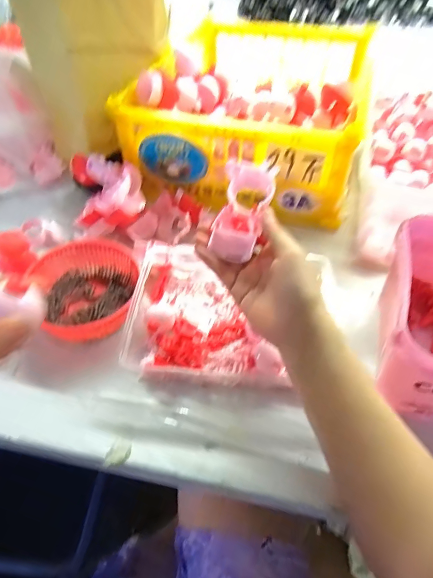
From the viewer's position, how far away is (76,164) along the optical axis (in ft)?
1.904

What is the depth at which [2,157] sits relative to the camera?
66.0cm

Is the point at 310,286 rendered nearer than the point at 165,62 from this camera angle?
Yes

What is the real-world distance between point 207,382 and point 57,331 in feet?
0.577

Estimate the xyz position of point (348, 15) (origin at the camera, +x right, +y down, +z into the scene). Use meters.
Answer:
(0.416, -0.863, 1.205)

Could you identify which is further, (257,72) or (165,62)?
(257,72)

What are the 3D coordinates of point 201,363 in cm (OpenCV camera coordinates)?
(-1.6, 7.8, 40.2)

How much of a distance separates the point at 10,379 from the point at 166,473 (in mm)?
197

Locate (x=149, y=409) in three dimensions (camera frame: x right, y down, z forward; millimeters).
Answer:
(-68, 122, 386)

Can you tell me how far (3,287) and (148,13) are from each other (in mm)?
531

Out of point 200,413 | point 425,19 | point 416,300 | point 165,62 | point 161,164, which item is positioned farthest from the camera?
point 425,19

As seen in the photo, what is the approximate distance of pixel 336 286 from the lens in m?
0.559

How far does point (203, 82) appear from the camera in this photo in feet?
2.055

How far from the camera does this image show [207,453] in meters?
0.352

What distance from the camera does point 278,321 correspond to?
32.0 centimetres

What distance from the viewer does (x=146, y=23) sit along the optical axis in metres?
0.570

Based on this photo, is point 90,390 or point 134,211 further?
point 134,211

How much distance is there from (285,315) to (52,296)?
0.298 metres

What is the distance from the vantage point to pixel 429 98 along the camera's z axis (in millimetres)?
617

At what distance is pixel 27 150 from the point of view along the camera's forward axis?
0.623 m

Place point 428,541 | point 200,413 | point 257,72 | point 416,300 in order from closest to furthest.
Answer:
point 428,541
point 200,413
point 416,300
point 257,72

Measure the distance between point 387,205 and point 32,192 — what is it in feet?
1.912

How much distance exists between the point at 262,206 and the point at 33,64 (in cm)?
45.0
